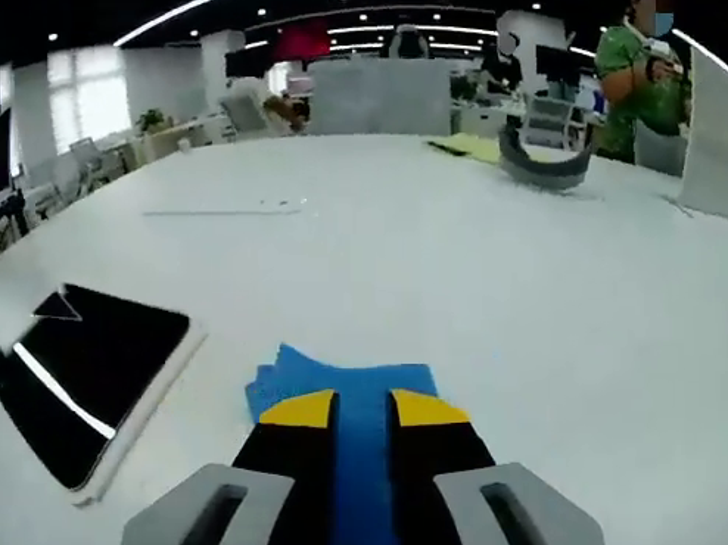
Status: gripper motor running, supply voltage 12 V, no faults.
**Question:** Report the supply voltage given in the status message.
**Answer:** 12 V

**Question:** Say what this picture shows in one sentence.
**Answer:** A gripper reaches over a white table toward a blue cloth-like item, with a busy office in the background.

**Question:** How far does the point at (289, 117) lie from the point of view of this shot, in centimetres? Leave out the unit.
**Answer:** 165

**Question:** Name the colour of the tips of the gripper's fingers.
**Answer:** Yellow

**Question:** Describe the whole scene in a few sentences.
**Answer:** A two-fingered gripper is at the bottom of the view, over a blue, cloth-like item on a white table. A flat object with a glossy black top lies to the left, and a dark curved object sits near the far edge of the table. Behind it is an office with chairs, desks, plants, people and bright windows on the left.

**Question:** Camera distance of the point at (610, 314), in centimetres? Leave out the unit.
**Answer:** 20

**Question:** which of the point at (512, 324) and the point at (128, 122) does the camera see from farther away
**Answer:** point at (128, 122)

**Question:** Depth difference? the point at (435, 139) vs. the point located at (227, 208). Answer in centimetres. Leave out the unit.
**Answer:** 39

